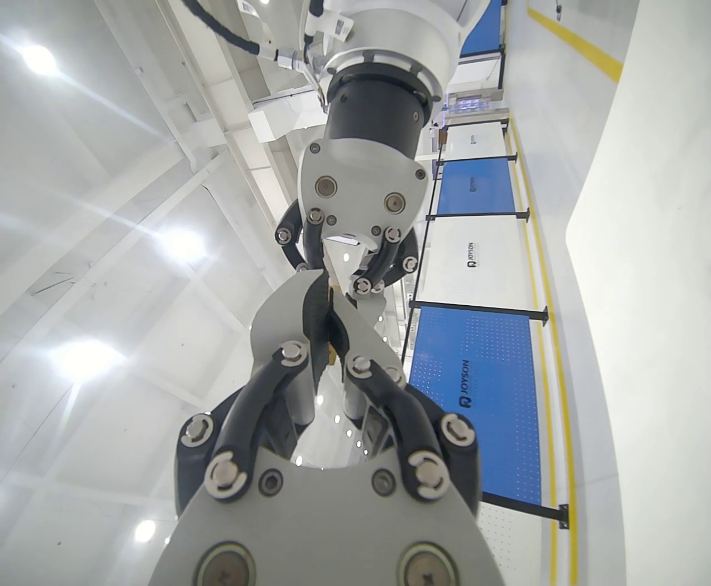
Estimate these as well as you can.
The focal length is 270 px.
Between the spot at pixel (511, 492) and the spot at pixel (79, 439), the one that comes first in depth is the spot at pixel (511, 492).
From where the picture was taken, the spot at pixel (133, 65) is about 5.65 m away.
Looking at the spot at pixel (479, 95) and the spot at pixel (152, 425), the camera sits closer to the spot at pixel (479, 95).
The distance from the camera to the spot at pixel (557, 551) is 1.34 m.
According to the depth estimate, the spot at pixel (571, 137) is 1.95 m from the camera.
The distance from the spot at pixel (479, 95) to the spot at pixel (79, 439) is 12.19 m.
